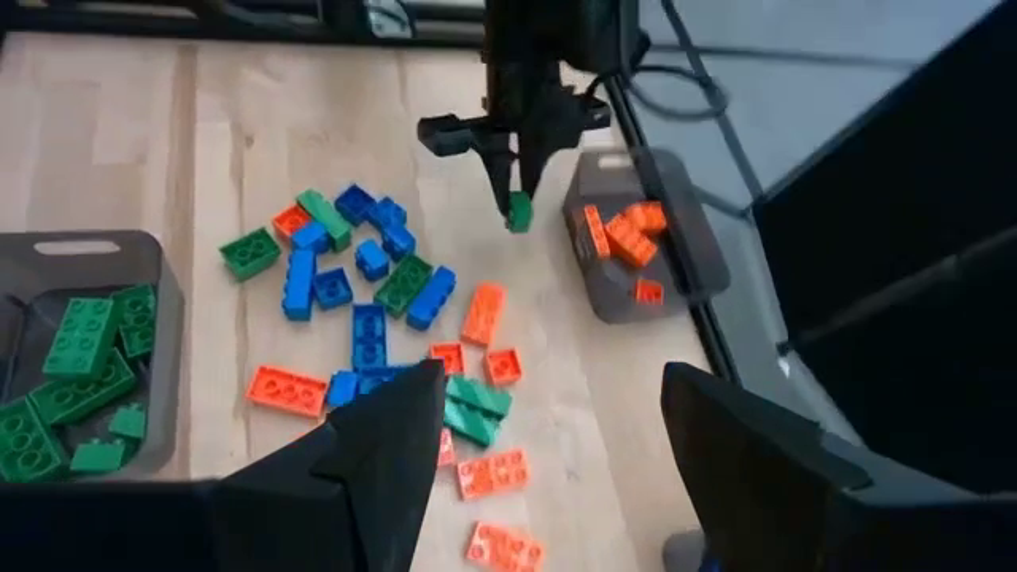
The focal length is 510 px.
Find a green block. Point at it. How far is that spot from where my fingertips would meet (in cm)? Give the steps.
Where the fingertips would meet: at (562, 376), depth ~ 10.9 cm
Green block: at (251, 253), depth ~ 50.4 cm
Forward = object depth - fingertip depth = 50.4 - 10.9 = 39.5 cm
Right of the fingertips ~ -26.9 cm
Down from the fingertips ~ -5.4 cm
Distance = sqrt(forward**2 + right**2 + down**2) = sqrt(39.5**2 + (-26.9)**2 + (-5.4)**2) = 48.1 cm
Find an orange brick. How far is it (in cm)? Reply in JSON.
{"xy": [488, 296], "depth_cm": 54.6}
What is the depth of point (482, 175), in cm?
63.7
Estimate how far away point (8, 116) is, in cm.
51.7
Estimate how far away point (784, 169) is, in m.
2.04
